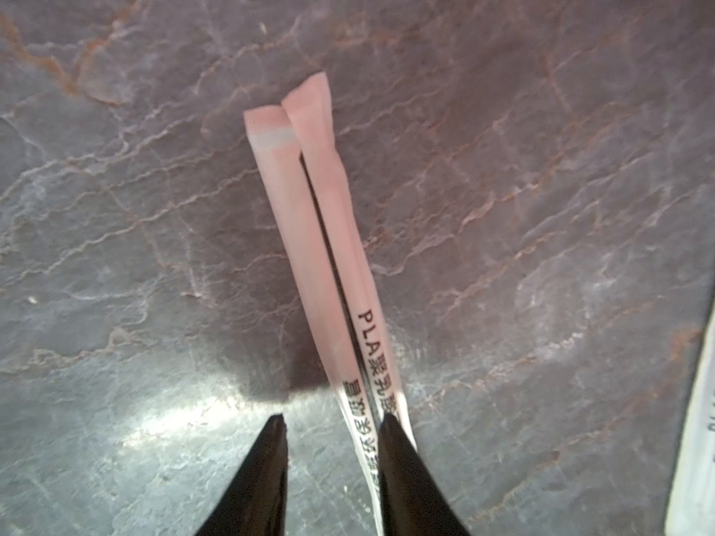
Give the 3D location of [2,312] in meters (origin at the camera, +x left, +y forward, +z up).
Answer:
(0.107, 0.080, -0.013)

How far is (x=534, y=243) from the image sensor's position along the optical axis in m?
0.113

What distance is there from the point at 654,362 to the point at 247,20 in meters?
0.191

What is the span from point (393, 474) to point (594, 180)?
112mm

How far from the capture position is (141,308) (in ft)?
0.291

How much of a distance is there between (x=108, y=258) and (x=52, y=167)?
0.027 metres

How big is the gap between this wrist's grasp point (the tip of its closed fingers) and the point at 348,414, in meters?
0.016

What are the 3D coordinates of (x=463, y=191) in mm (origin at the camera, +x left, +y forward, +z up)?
(-34, 103, 24)

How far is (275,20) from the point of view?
8.1cm

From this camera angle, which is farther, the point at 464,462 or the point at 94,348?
the point at 464,462

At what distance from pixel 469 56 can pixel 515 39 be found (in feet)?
0.050

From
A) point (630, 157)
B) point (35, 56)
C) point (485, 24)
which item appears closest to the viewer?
point (35, 56)

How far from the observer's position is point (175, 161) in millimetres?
82

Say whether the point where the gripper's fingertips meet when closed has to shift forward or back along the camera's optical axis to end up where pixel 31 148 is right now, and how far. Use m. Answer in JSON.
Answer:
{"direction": "back", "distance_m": 0.022}

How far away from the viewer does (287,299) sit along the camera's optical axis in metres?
0.099

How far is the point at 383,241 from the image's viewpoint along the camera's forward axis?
0.101 meters

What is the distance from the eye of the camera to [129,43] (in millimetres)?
74

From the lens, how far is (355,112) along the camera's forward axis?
0.091 metres

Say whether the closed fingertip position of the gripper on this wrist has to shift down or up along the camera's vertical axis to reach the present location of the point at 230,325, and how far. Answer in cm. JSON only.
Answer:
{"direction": "up", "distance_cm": 3.2}

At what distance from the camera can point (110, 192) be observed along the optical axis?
0.263 ft

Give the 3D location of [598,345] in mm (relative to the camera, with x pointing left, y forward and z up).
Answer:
(-94, 129, -29)

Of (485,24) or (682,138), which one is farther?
(682,138)

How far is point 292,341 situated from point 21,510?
109mm

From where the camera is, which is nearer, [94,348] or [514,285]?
[94,348]

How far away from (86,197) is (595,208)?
0.166m

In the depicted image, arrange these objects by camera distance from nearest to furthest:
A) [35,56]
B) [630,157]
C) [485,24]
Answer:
[35,56] → [485,24] → [630,157]

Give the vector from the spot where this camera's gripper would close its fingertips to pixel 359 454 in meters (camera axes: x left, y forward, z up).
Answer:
(-0.009, 0.022, -0.017)
